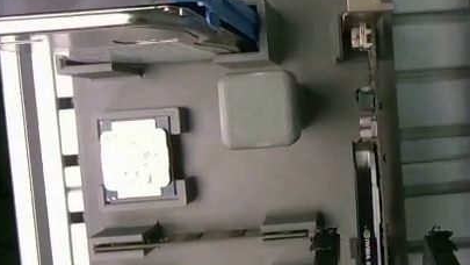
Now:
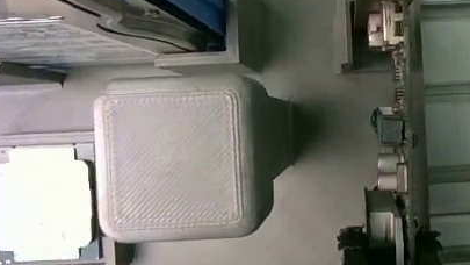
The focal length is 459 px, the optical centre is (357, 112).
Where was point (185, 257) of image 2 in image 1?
[231, 194]
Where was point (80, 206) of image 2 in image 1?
[162, 159]
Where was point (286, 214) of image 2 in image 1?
[300, 161]
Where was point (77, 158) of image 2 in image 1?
[157, 127]
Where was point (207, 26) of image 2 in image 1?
[248, 36]
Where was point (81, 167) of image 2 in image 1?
[161, 133]
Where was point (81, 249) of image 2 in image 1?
[163, 188]
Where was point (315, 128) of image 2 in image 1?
[319, 103]
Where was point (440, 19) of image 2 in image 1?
[406, 23]
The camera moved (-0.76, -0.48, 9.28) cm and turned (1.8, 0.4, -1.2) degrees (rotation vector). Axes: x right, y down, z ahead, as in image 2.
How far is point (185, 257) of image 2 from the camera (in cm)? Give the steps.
Match in image 1: (231, 194)
Lens distortion: small
With the camera's turn undone = (231, 194) rotated by (-1.8, -0.4, 1.2) degrees = (225, 206)
Disparity in y = 206 - 257 = -51 px
Pixels from centre = 206 - 112 = 94 px
Depth = (focal length * move down - pixels from centre * move ahead) / disparity = (459 * (-0.48) - 94 * 9.28) / (-51) = (-220.32 - 872.32) / (-51) = -1092.64 / (-51) = 21.4 cm
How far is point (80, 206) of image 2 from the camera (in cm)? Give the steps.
Match in image 1: (162, 159)
Lens distortion: small
With the camera's turn undone = (162, 159) rotated by (-1.8, -0.4, 1.2) degrees = (156, 170)
Disparity in x = 156 - 80 = 76 px
Pixels from centre = 156 - 357 = -201 px
Depth = (focal length * move right - pixels from centre * move ahead) / disparity = (459 * (-0.76) - (-201) * 9.28) / 76 = (-348.84 - (-1865.28)) / 76 = 1516.44 / 76 = 20.0 cm
